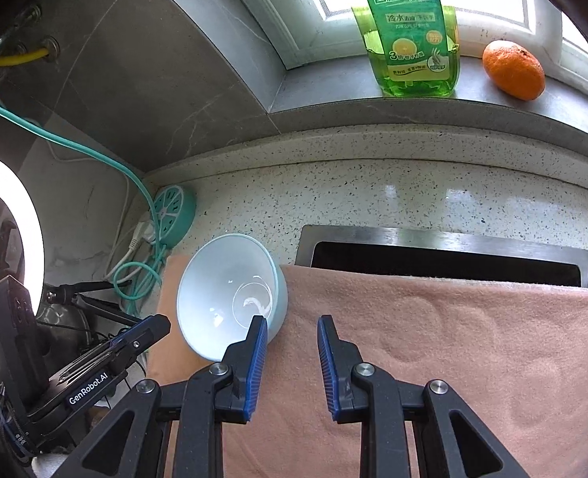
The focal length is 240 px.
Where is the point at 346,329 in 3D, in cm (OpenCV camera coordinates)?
(4.4, 7.6, 19.3)

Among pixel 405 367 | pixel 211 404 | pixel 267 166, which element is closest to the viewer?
pixel 211 404

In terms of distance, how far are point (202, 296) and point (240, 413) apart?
0.573 ft

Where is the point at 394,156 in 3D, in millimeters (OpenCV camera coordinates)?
(121, -102, 268)

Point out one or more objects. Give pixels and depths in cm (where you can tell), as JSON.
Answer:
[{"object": "orange", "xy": [514, 69]}, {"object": "green soap bottle", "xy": [413, 43]}, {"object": "bowl", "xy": [231, 293], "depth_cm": 22.4}]

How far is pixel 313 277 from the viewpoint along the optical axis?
0.223 meters

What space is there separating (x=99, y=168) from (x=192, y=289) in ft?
1.227

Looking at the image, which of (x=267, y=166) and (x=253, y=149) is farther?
(x=267, y=166)

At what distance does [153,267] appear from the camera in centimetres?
35.3

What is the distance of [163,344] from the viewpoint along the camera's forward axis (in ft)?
0.871

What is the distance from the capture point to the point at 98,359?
10.2 cm

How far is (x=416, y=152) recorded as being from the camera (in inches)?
9.76

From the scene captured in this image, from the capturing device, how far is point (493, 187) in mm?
207

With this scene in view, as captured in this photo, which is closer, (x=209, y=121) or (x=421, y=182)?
(x=421, y=182)

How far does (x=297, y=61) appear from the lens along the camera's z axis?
0.286m

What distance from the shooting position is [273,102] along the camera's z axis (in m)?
0.275

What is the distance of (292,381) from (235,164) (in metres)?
0.312

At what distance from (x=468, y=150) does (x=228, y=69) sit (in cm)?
27.3
